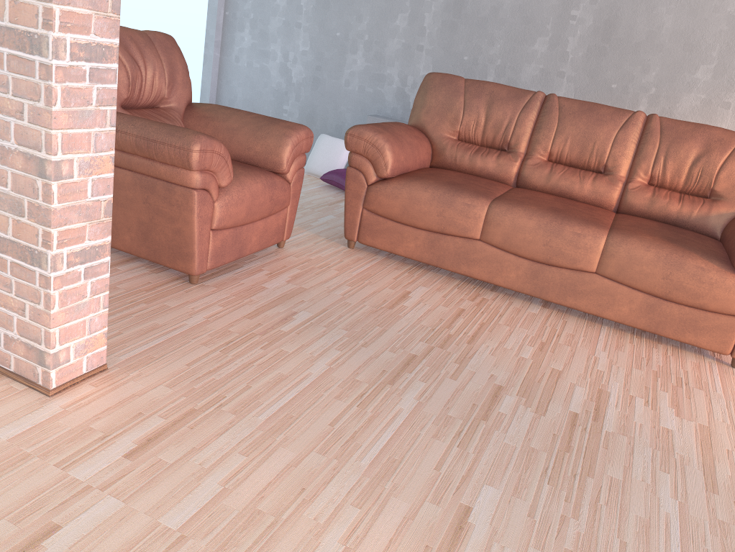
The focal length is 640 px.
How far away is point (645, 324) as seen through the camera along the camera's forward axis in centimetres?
291

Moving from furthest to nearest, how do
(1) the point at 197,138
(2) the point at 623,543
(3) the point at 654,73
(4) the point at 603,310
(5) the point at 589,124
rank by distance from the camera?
(3) the point at 654,73 → (5) the point at 589,124 → (4) the point at 603,310 → (1) the point at 197,138 → (2) the point at 623,543

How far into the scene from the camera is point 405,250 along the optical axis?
3.30 m

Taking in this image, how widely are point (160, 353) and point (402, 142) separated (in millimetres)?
1851

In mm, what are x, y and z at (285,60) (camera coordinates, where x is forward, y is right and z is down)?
(5223, -674, -1767)

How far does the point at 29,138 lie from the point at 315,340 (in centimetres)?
117

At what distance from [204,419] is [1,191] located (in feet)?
2.61

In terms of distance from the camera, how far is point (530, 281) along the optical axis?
3.08 meters

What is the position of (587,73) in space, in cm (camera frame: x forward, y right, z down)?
(434, 149, -138)

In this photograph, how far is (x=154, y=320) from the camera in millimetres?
2276

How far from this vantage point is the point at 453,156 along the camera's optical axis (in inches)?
145

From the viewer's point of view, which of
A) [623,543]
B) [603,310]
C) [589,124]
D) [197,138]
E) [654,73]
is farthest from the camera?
[654,73]

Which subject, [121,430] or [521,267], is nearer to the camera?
[121,430]

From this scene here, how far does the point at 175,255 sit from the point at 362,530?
150 centimetres

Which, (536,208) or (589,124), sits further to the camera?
(589,124)

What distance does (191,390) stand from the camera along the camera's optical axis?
1.90 metres

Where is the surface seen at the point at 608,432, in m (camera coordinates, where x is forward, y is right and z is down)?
(2.11, 0.80, 0.52)

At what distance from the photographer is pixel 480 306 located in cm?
298

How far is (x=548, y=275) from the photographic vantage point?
9.95 ft

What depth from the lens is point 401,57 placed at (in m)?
4.83

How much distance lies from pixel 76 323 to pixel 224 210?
0.95 meters

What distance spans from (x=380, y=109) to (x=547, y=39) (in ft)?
4.37

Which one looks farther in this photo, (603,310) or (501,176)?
(501,176)
